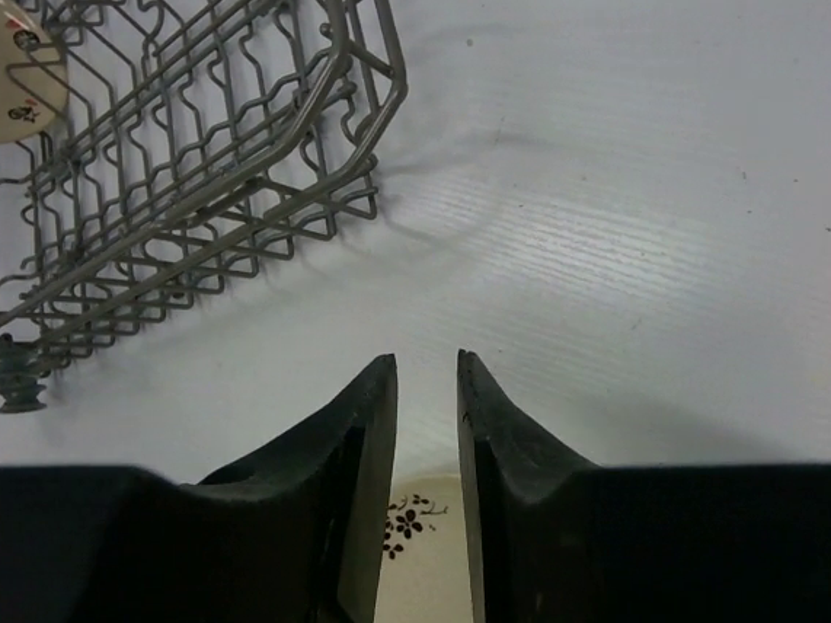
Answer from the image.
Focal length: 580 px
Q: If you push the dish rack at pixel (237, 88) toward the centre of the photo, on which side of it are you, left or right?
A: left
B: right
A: A
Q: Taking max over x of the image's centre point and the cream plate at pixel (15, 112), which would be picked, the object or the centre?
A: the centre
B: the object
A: A
